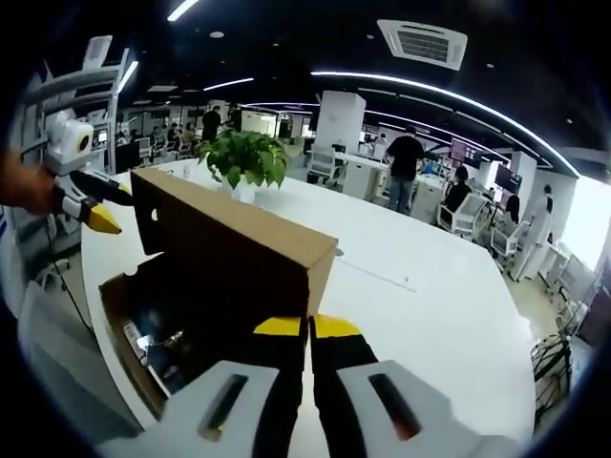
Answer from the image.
Could you estimate how much farther the point at column 351, row 195 is from the camera than the white table at column 420, row 315? about 290.1 cm
From where this photo was taken, how far away is the point at column 394, row 157? about 249.3 cm
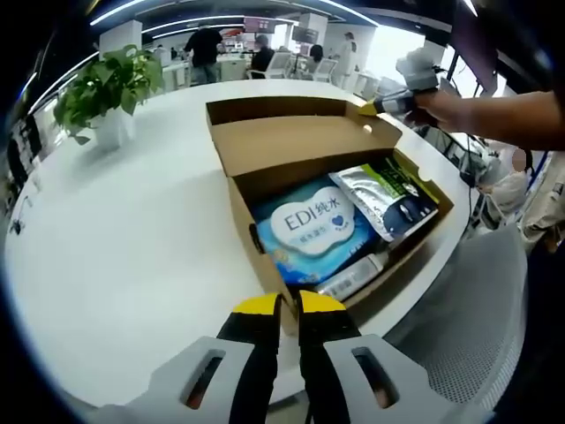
Could you estimate how much farther the point at column 383, row 90 is from the camera than the blue EDI wet-wipe pack at column 311, row 225? about 330.8 cm
From where this photo was taken, how far away is the cardboard shoe box at column 287, row 143? about 23.4 cm
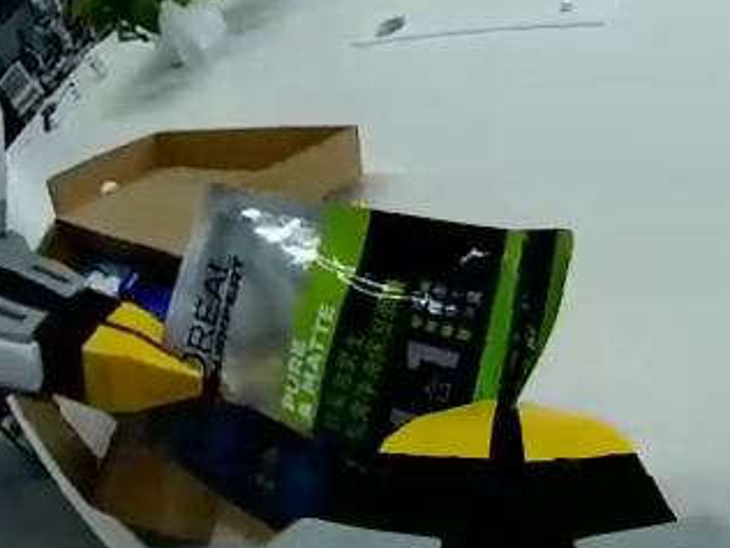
Could you estimate how much farther the point at column 467, row 77 is from the camera than the pouch at column 377, row 338? about 25.8 cm
From where this photo was taken, how far away is the point at column 100, row 65? about 114.6 cm
